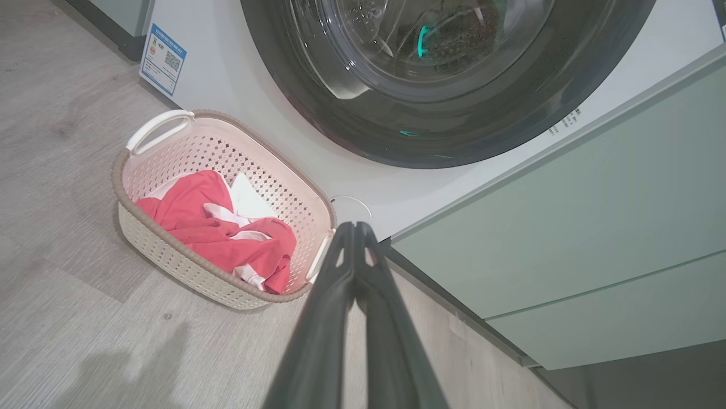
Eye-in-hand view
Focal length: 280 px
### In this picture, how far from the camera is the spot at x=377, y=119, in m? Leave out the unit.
0.44

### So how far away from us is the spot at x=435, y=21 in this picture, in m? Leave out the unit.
0.39

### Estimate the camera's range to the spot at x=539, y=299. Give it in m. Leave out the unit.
0.74

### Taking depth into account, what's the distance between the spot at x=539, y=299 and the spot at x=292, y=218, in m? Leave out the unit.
0.68

